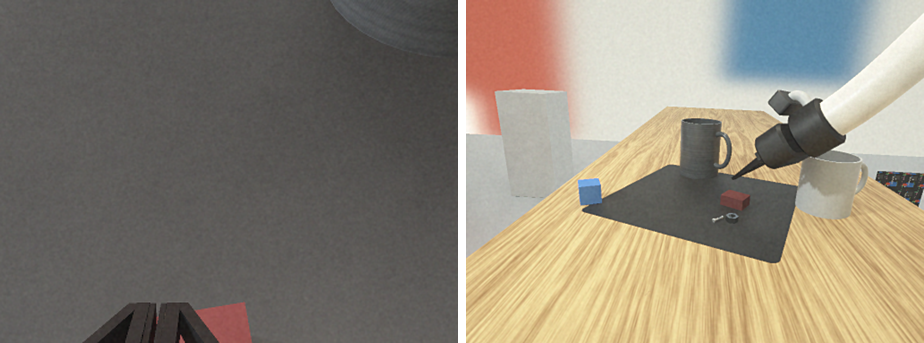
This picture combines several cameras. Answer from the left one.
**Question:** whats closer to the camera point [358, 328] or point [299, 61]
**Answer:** Point [358, 328]

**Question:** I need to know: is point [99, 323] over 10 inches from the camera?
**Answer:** No

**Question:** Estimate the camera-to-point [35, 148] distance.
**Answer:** Roughly 8.1 inches

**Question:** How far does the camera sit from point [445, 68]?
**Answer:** Roughly 8.4 inches

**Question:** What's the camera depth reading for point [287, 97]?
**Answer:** Roughly 8.3 inches

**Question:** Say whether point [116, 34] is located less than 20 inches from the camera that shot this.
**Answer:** Yes

